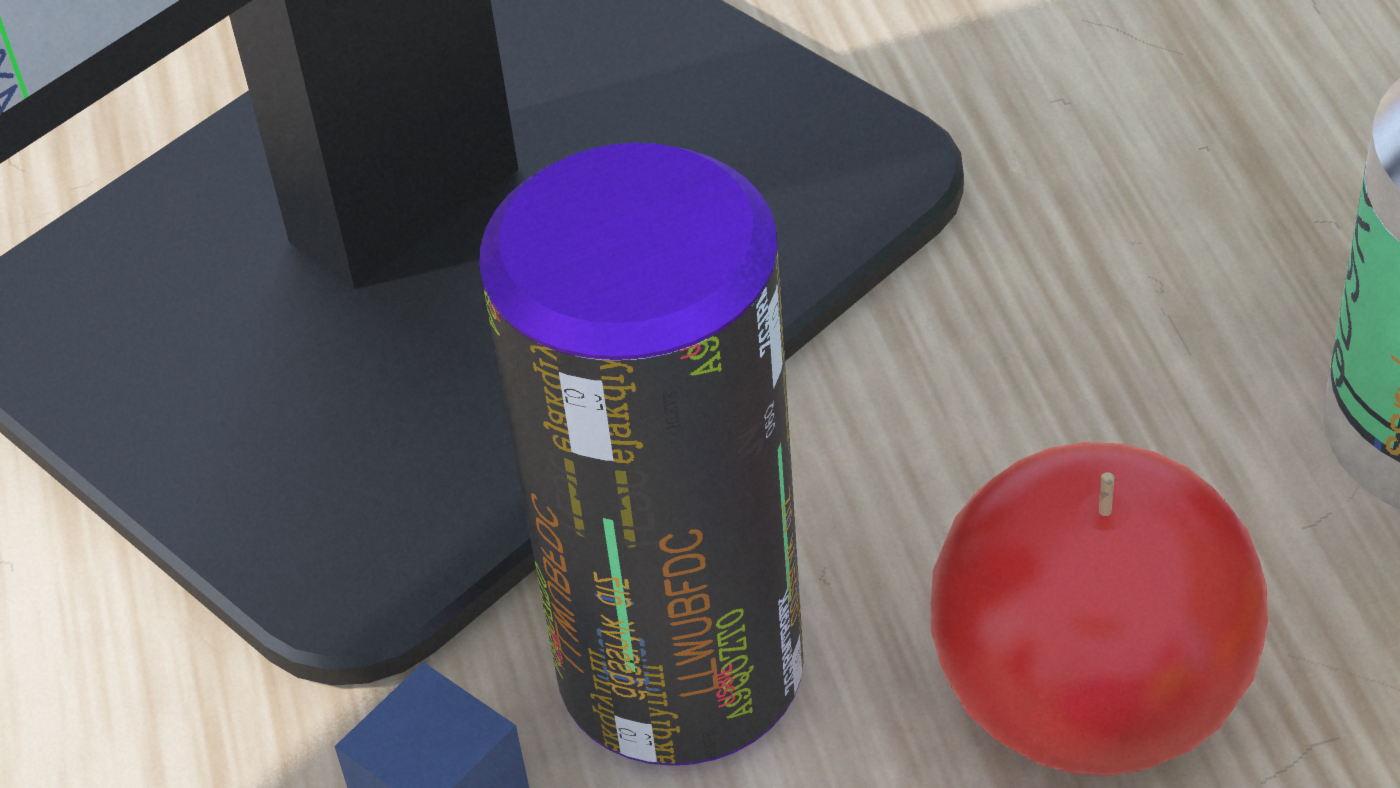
1. What margin of depth does point 1274,676 have over point 682,230 in centimetres? Roughly is fine. Number only.
9
2. What margin of depth does point 41,190 have over point 413,723 in centimetres? Roughly is fine. Number only.
15
3. What margin of depth does point 790,401 have over the can near 652,443 in centimetres? Roughly is fine. Number only.
15
4. Any idea how far point 790,401 is from point 1274,676 in centimetres? Roughly is fine. Number only.
13
5. How long would a straight line from point 1141,764 to the can near 652,443 be in centimetres? Roughly is fine. Number only.
12
